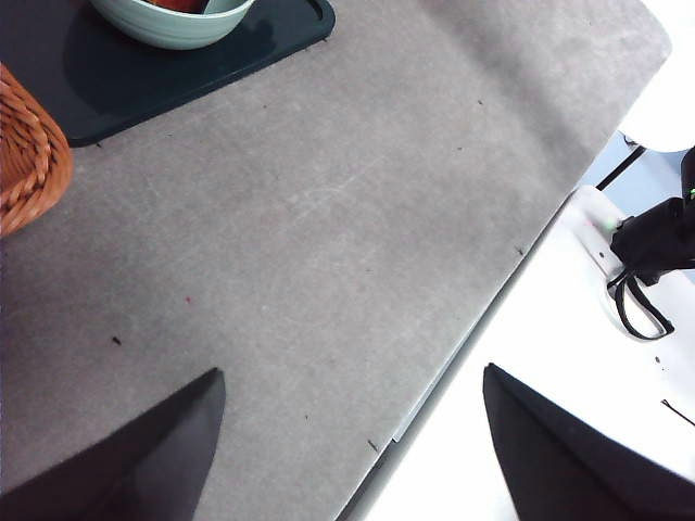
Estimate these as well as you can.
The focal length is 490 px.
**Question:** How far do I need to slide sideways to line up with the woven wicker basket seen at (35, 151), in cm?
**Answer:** 14.6 centimetres to the left.

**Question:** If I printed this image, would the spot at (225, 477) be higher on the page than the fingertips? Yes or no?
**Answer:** No.

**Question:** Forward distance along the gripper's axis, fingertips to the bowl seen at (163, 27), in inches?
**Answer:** Around 8.9 inches.

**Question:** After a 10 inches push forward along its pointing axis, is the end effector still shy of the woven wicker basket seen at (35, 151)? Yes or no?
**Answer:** No.

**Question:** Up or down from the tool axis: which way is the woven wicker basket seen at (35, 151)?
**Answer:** Up.

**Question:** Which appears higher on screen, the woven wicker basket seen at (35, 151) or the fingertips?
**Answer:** The woven wicker basket seen at (35, 151).

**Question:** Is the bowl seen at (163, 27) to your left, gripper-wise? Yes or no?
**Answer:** Yes.

